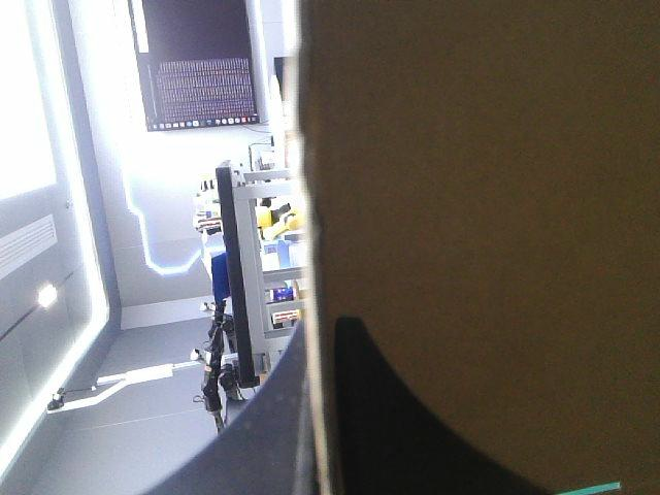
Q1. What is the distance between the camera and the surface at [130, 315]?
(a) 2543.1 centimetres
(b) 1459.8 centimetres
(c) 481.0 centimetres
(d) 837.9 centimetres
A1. (c) 481.0 centimetres

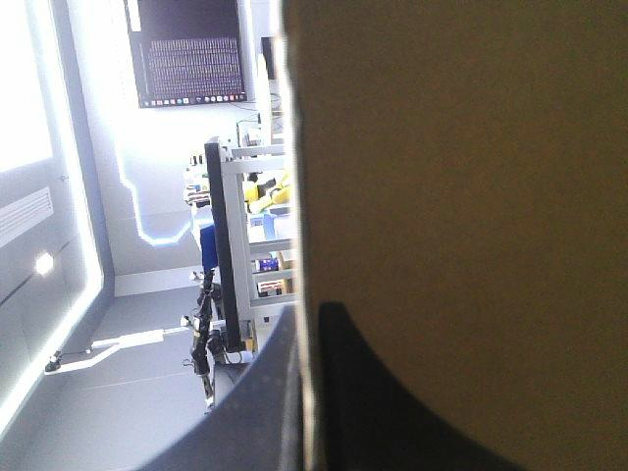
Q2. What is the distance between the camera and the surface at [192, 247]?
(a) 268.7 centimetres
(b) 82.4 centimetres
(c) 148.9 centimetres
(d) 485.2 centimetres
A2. (d) 485.2 centimetres

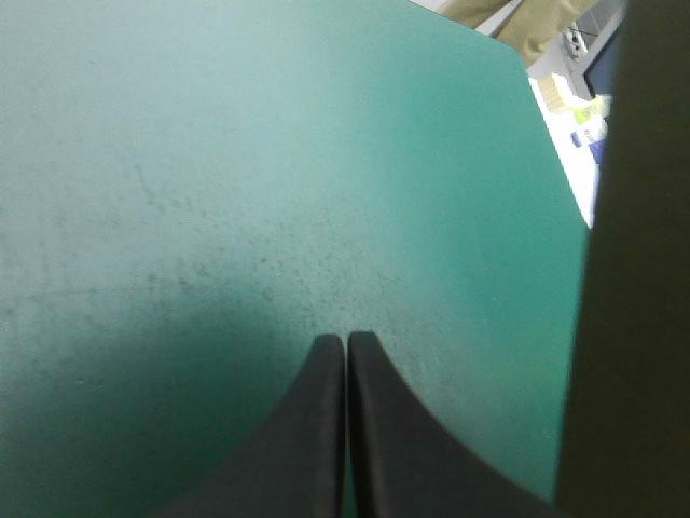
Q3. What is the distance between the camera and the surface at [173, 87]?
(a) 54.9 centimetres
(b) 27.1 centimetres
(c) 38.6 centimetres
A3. (c) 38.6 centimetres

